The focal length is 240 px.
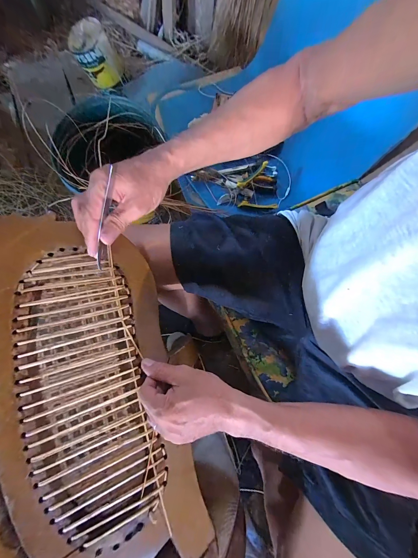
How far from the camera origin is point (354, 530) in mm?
313

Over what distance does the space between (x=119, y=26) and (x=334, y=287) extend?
69.75 inches

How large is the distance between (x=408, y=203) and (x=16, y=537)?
521 millimetres

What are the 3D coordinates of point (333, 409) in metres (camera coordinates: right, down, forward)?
(0.159, 0.166, 0.307)

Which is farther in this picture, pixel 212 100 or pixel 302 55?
pixel 212 100

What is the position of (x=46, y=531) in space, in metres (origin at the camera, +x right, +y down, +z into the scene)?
(-0.183, 0.284, 0.270)

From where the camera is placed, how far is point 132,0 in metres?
1.243

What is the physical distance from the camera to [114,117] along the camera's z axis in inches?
26.05

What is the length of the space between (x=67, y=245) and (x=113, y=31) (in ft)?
5.360

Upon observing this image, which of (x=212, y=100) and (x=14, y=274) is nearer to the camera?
(x=14, y=274)

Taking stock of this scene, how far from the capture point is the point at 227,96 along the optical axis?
0.739 metres

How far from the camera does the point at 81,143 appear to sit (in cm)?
67.1

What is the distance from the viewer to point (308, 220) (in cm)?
43.3

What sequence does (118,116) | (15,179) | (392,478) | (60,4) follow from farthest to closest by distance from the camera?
(60,4) > (15,179) > (118,116) > (392,478)

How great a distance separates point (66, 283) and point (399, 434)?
446 mm

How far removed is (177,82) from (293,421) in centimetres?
130.9

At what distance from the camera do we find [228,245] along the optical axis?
0.417 metres

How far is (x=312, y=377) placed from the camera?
411 millimetres

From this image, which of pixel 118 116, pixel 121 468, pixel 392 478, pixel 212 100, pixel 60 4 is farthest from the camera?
pixel 60 4

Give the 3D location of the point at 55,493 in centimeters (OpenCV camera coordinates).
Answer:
(-17.9, 25.1, 28.1)

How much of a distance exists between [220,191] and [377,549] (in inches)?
30.94

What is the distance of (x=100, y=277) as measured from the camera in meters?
0.339
